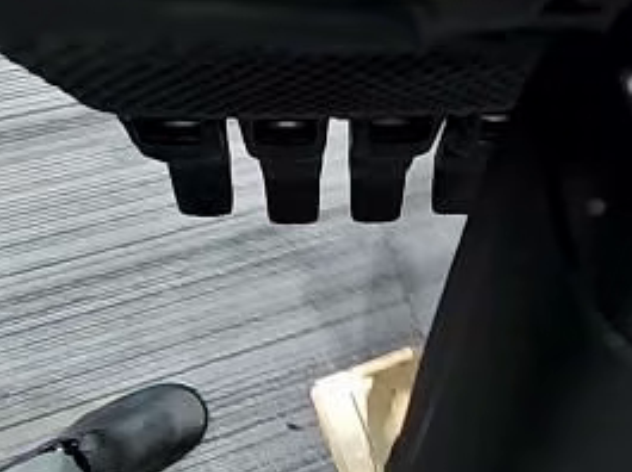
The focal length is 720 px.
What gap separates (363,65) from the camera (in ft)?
0.246

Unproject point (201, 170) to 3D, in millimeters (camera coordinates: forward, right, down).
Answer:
(143, -22, -12)

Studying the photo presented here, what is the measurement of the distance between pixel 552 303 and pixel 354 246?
62.1cm

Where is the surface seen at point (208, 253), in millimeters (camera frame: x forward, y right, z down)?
(643, -94, 18)

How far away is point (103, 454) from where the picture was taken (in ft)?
1.809

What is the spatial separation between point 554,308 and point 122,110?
0.065m

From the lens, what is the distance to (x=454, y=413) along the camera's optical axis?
0.058 m

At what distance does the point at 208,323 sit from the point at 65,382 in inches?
5.00

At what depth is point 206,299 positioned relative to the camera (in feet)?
2.074

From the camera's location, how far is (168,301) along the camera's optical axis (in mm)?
625

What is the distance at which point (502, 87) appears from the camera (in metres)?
0.078

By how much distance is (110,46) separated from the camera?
0.074m

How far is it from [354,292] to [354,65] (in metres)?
0.588

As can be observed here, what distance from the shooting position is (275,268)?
25.62 inches

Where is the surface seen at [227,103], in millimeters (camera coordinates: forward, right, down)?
(90, -11, -16)

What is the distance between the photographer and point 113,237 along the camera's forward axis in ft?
2.074

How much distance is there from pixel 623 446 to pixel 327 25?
3.8cm
